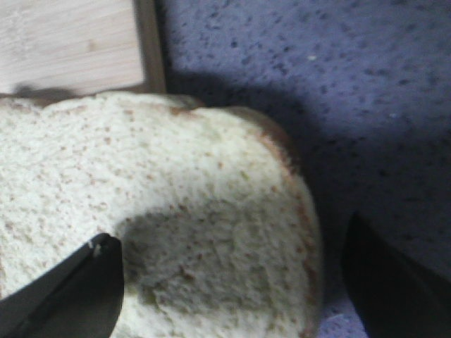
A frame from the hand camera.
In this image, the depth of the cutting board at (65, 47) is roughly 147 mm.
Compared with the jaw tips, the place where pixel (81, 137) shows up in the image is higher.
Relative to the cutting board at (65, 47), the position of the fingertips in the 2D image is lower.
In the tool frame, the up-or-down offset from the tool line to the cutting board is 64 mm up.
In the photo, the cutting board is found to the left of the gripper.
